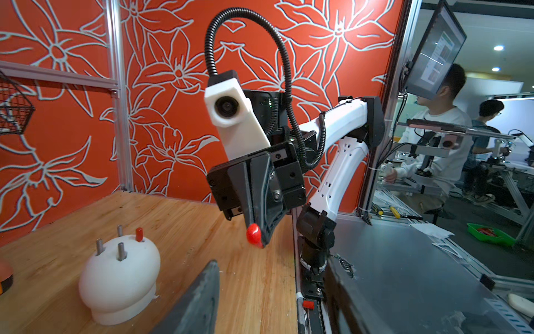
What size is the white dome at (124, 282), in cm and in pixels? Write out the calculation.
True size ~ 14.8 cm
Endpoints: (97, 240), (142, 310)
Apparent size = sqrt((142 - 97)**2 + (310 - 240)**2) = 83 px
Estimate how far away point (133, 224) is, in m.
0.58
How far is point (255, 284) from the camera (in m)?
0.43
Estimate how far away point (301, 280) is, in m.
0.45
